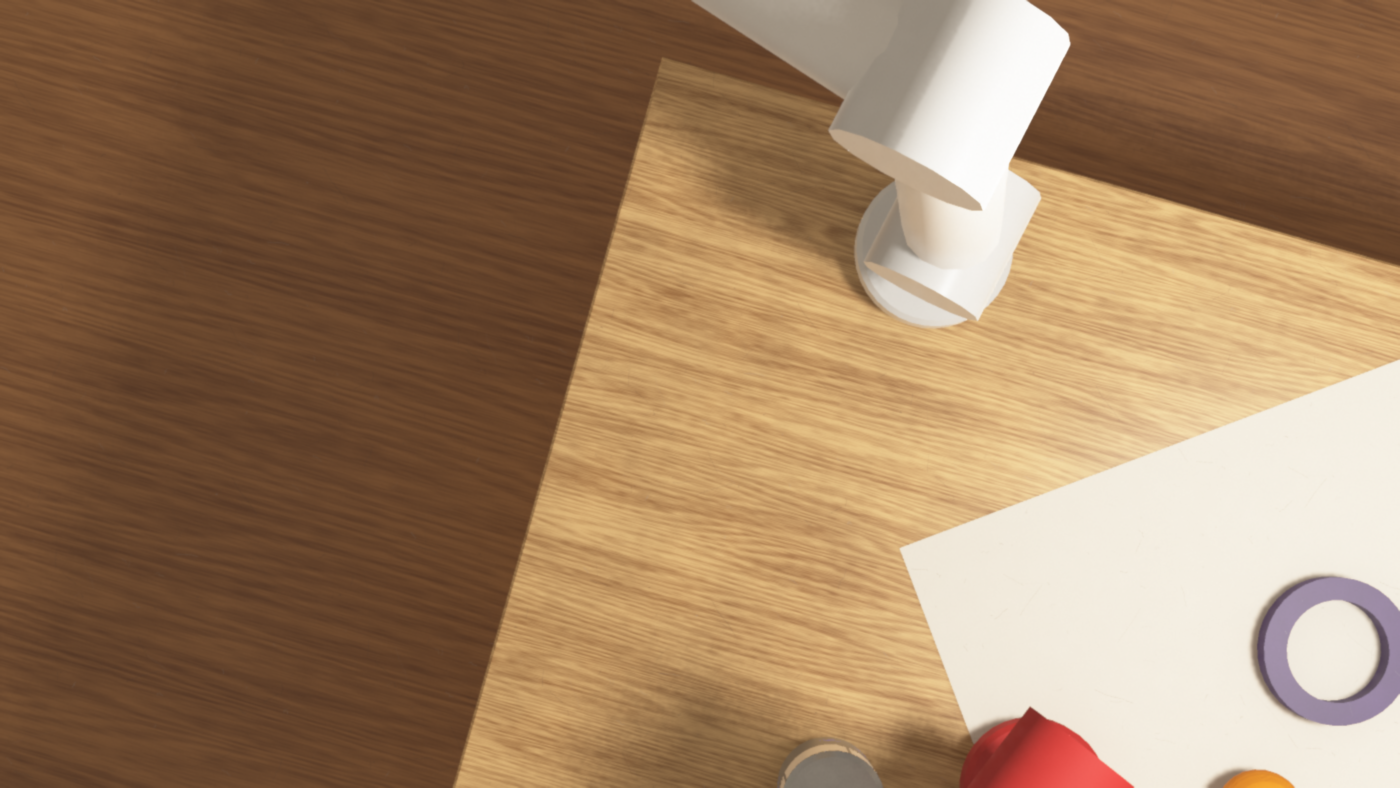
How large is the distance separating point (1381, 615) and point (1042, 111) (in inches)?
33.88

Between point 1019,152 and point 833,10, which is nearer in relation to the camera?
point 833,10

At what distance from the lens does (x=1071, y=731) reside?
1885 mm

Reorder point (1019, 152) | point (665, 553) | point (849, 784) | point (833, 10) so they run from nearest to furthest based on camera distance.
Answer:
point (833, 10) → point (849, 784) → point (665, 553) → point (1019, 152)

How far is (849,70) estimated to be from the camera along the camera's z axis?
1293 mm

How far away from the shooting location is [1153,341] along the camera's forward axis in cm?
192.8

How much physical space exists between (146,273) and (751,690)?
3.203 ft

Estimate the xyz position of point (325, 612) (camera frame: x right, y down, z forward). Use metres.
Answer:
(-0.380, 0.222, 2.591)

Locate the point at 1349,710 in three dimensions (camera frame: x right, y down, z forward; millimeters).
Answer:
(481, 235, 1893)

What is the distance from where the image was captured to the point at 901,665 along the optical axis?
6.296 ft

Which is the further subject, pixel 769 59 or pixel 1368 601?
pixel 769 59

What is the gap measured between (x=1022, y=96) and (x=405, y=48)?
4.693 ft

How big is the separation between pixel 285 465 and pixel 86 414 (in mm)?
209

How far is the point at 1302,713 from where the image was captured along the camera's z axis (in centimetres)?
189.3

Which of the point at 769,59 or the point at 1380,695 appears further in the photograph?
the point at 769,59

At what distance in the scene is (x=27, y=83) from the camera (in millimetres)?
2611

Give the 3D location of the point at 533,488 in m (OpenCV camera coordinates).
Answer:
(-0.169, 0.096, 2.596)

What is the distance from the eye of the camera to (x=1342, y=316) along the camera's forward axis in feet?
6.329

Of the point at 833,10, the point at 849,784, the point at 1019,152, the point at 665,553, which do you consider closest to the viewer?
the point at 833,10

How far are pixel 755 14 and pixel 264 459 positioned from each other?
1.390m

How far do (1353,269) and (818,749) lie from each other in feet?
1.793

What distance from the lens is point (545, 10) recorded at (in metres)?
2.614

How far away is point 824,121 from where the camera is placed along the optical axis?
1935 millimetres
